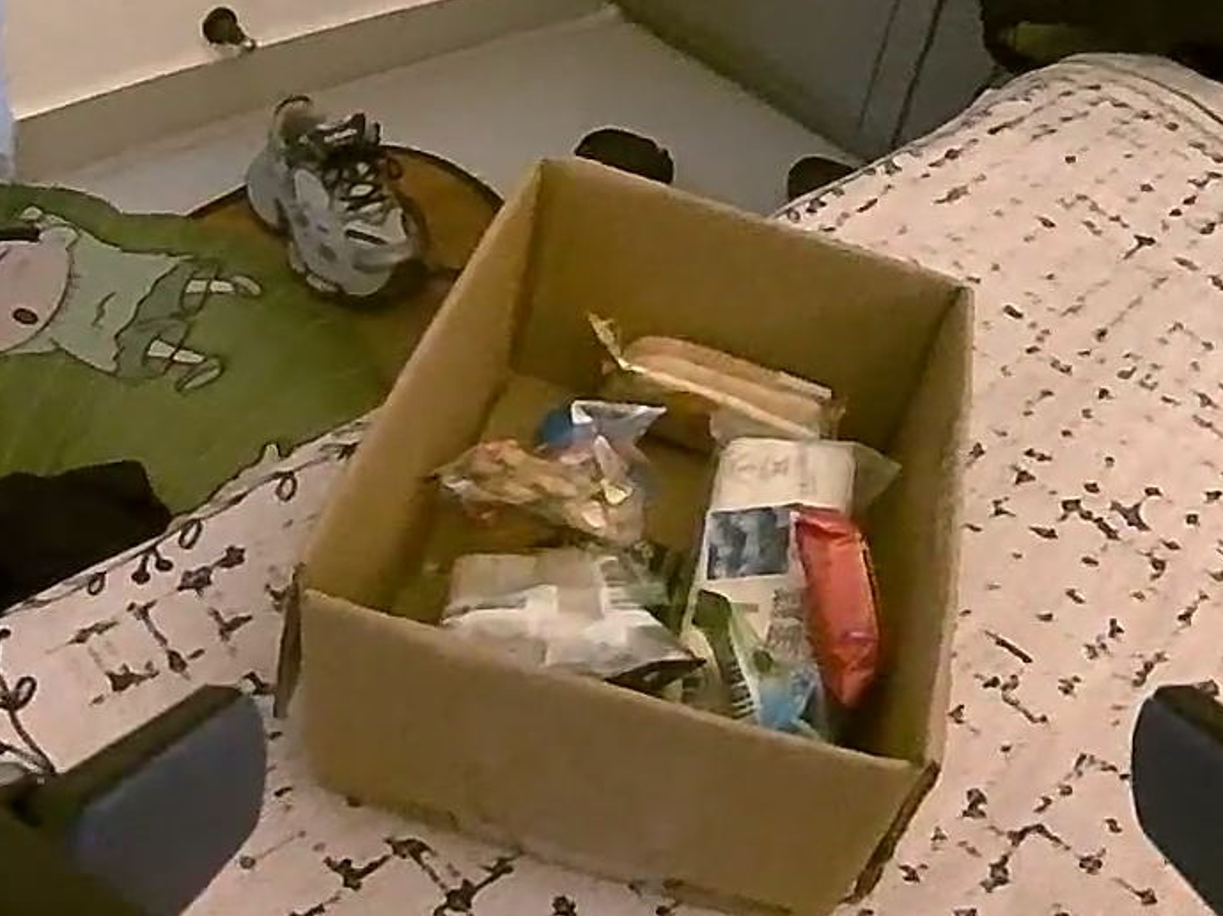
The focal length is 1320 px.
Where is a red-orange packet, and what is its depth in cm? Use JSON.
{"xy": [830, 548], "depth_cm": 35.6}
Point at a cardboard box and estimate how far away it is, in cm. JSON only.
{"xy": [408, 716], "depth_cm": 30.9}
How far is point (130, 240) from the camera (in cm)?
121.8
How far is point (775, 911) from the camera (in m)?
0.347
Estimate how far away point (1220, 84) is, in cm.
84.5
